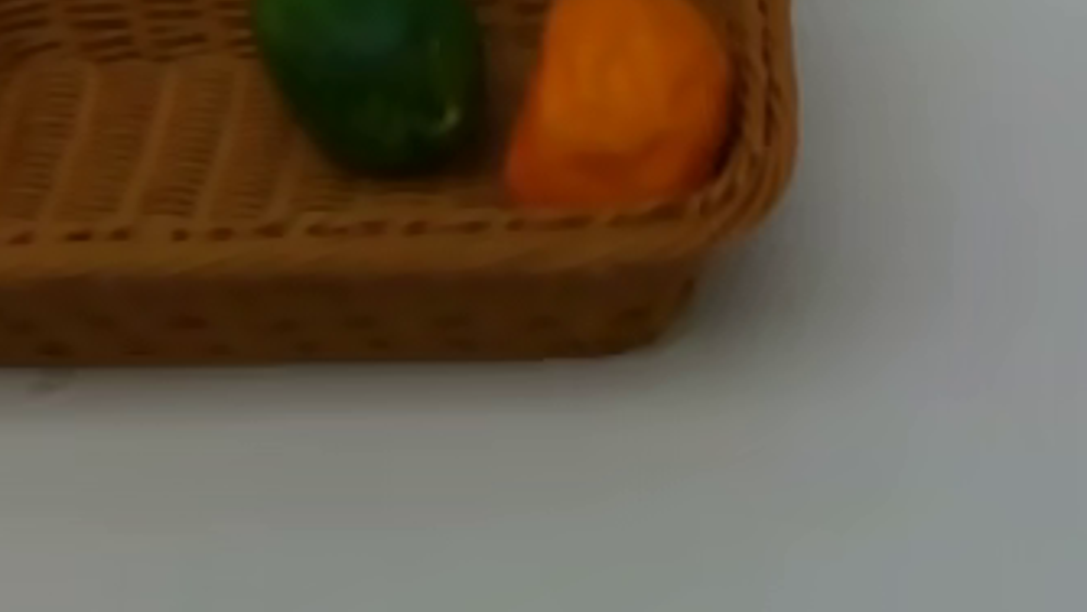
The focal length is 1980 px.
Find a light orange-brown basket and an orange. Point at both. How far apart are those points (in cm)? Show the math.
Light orange-brown basket: at (4, 135), depth ≈ 64.3 cm
Orange: at (626, 115), depth ≈ 50.7 cm
Difference in the image plane ≈ 19.3 cm
Depth difference = 64.3 − 50.7 = 13.6 cm
Straight-line distance = √(difference in the image plane² + depth difference²) = √(19.3² + 13.6²) = 23.6 cm
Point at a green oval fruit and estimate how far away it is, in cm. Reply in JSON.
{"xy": [372, 43], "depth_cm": 56.1}
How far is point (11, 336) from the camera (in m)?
0.55
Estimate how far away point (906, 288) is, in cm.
56.7
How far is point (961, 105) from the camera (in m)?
0.62
